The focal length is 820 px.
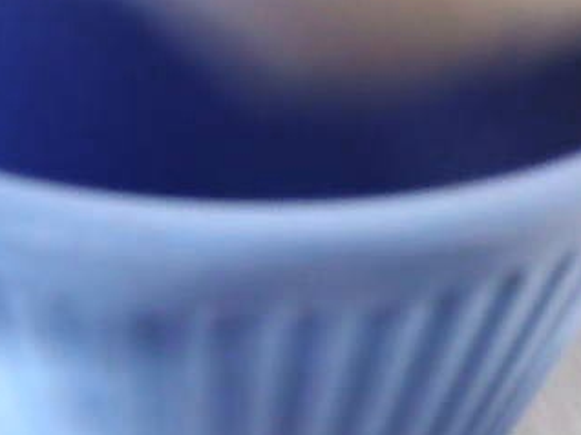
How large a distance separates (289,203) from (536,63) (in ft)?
0.13

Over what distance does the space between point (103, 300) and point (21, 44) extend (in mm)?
61

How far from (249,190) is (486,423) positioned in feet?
0.21

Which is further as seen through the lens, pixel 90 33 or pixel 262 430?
pixel 90 33

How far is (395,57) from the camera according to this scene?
0.356ft

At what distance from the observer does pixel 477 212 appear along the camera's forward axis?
50 mm

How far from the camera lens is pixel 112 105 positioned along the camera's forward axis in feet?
0.36

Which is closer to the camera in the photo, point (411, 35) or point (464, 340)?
point (464, 340)

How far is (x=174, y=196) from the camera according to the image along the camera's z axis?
12.2cm

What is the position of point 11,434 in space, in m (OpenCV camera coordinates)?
(-0.021, 0.016, 0.059)

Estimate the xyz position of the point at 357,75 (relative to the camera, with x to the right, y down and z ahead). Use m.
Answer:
(0.009, -0.019, 0.111)

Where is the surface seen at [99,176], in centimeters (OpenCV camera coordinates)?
(-2.7, -0.6, 11.4)

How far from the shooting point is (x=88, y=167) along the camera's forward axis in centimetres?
11.3

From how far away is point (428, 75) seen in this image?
10.8cm

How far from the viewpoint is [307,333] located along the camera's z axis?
50mm

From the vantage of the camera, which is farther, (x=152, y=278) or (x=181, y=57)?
(x=181, y=57)

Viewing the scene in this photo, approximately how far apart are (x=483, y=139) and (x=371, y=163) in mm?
17

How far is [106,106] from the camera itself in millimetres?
110

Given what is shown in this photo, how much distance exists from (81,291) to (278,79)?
0.07 meters

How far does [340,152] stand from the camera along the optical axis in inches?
4.59
